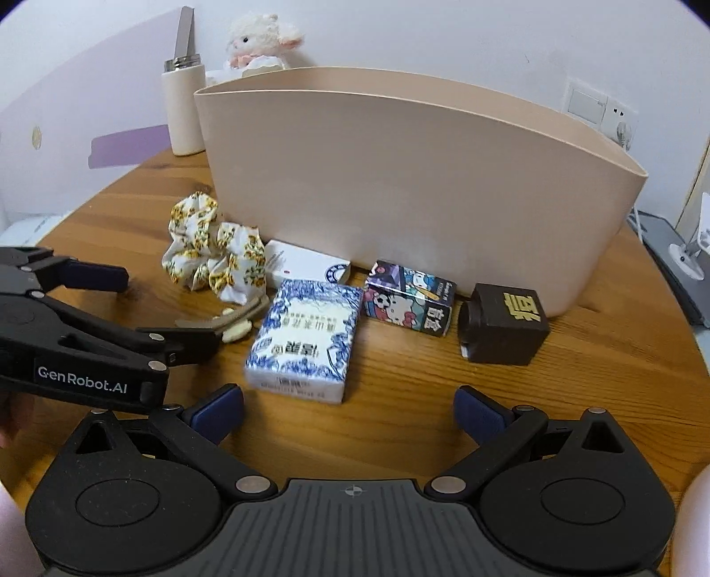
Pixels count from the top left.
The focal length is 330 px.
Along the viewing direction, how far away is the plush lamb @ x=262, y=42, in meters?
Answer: 0.417
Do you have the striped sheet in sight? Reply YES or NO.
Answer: NO.
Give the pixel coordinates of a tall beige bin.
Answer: x=399, y=187
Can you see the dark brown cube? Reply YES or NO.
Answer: YES.
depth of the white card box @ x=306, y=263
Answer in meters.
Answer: 0.206
